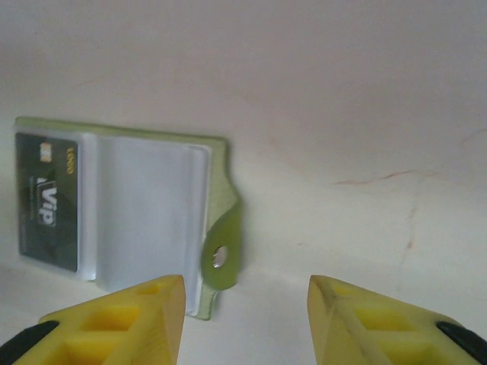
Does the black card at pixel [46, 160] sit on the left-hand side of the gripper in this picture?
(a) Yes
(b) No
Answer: a
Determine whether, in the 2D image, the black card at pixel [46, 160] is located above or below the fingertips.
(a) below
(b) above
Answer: b
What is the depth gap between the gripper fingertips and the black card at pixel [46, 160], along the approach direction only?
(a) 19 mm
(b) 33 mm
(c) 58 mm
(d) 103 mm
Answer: d
